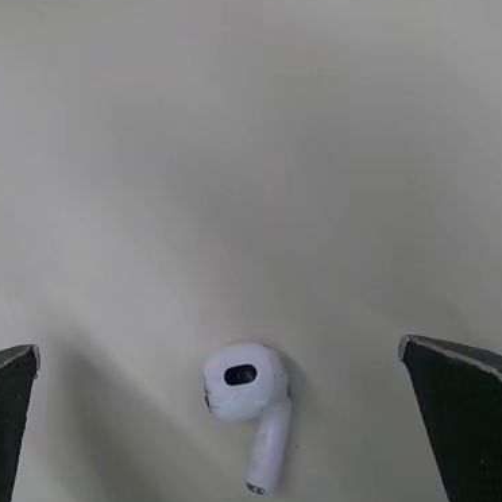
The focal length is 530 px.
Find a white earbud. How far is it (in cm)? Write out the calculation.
Pixel: (244, 377)
Edges: (240, 344), (261, 493)
Size in the image = sqrt((261 - 240)^2 + (493 - 344)^2) = 150 px
True size: about 3.0 cm
Depth = focal length * true size / size in the image = 530 * 3.0 / 150 = 10.6 cm
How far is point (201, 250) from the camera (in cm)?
11.2
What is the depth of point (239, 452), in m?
0.110
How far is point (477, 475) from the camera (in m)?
0.077
